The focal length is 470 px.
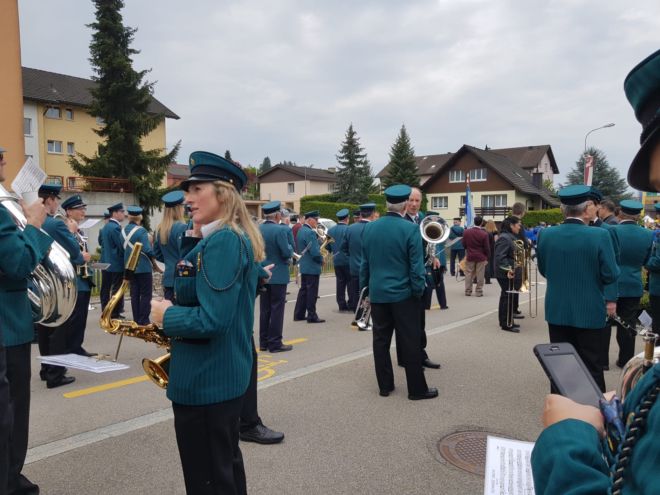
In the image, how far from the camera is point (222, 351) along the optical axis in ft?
7.58

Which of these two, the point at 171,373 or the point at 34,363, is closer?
the point at 171,373

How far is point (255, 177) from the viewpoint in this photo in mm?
69688

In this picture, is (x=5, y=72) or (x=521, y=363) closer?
(x=521, y=363)

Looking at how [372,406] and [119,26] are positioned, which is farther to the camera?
[119,26]

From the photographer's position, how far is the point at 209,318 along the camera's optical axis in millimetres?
2131

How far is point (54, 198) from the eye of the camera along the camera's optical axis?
18.3 feet

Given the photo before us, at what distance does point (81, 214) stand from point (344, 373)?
448 cm

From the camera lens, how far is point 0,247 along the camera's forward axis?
2.55m

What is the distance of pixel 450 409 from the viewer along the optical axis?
15.5 ft

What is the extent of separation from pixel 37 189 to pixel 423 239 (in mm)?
4818

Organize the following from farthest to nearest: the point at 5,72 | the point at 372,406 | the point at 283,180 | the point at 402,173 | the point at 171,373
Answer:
the point at 283,180 → the point at 402,173 → the point at 5,72 → the point at 372,406 → the point at 171,373

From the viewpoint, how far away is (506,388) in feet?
17.6

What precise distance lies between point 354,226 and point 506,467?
8.29m

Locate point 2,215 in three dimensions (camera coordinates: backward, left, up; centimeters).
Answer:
(-256, 177, 17)

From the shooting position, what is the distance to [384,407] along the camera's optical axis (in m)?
4.79

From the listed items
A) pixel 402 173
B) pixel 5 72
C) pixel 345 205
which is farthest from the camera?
pixel 402 173

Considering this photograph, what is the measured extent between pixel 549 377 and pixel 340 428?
3.19 metres

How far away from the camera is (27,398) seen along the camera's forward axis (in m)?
2.94

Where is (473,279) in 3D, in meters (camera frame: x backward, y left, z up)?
(-13.64, -4.13, -0.91)

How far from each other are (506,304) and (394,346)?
255 cm

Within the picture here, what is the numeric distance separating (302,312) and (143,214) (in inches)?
758

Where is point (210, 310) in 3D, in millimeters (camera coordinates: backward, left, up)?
(-2129, 534, -281)
